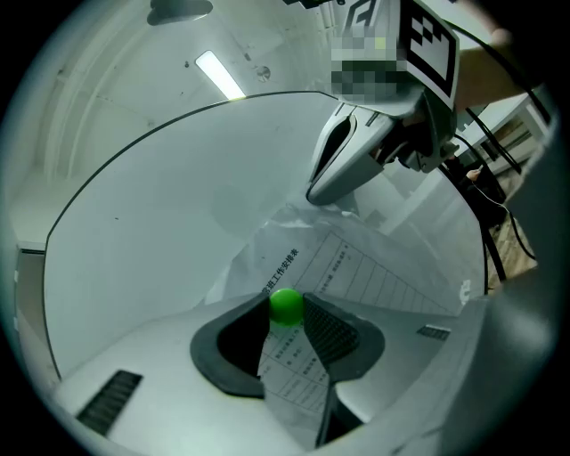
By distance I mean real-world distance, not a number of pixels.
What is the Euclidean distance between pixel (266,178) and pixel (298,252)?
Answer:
10.0 centimeters.
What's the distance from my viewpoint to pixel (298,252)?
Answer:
12.2 centimeters.
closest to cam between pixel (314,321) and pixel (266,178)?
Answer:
Pixel (314,321).
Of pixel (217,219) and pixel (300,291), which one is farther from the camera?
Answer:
Pixel (217,219).
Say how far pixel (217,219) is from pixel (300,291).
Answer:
10.7 centimeters.
